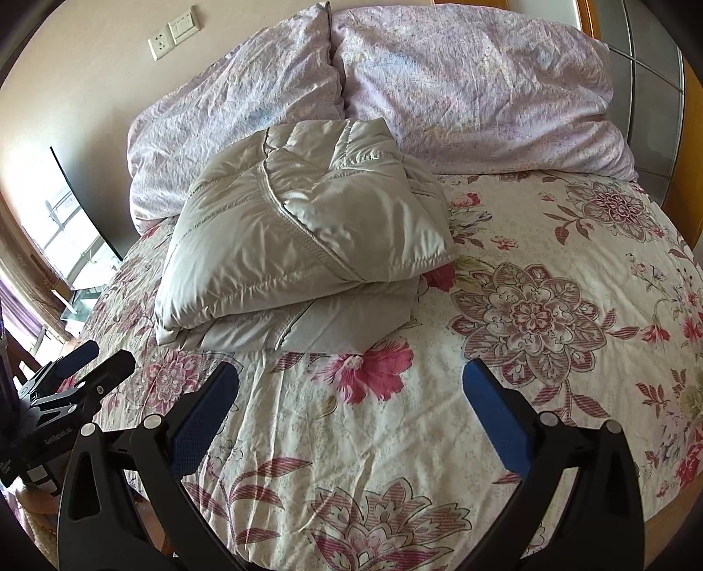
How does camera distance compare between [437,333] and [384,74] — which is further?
[384,74]

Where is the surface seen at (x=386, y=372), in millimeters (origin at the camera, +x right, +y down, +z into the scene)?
(28, 67, 202)

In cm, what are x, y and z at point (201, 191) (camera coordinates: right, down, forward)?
(-16.7, -10.7, 26.0)

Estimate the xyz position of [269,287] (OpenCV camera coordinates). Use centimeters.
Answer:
(-5.5, 0.0, 18.3)

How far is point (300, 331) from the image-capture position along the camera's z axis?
209 millimetres

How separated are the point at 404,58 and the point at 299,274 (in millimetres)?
378

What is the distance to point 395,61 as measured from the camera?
0.308 meters

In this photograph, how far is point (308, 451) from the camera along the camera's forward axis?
172 mm

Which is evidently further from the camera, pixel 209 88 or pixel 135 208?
pixel 135 208

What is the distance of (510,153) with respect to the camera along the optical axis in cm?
32.8

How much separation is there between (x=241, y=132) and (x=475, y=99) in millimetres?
406

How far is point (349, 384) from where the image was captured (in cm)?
20.1

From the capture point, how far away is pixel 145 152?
0.485 m

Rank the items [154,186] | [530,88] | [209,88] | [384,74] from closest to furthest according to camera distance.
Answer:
1. [530,88]
2. [384,74]
3. [209,88]
4. [154,186]

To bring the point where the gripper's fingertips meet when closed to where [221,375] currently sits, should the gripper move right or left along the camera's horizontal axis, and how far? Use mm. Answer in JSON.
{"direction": "left", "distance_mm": 52}

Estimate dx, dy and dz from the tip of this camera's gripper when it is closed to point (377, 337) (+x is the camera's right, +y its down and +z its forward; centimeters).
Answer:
(2.0, 0.4, 8.2)

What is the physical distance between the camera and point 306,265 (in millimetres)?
182

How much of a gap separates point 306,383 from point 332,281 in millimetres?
89

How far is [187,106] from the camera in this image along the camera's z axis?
410mm

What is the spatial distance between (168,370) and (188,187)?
1.313 ft

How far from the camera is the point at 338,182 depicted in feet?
0.628

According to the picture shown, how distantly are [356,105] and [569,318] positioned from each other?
432mm

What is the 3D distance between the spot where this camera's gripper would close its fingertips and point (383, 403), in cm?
7.9

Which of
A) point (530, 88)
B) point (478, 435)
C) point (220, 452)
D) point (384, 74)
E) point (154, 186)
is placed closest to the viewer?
point (478, 435)

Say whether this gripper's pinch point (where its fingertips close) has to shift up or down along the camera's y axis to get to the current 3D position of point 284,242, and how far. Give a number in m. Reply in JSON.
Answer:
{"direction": "up", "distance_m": 0.067}

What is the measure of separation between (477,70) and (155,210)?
72.1cm

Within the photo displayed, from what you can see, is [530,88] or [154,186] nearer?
[530,88]
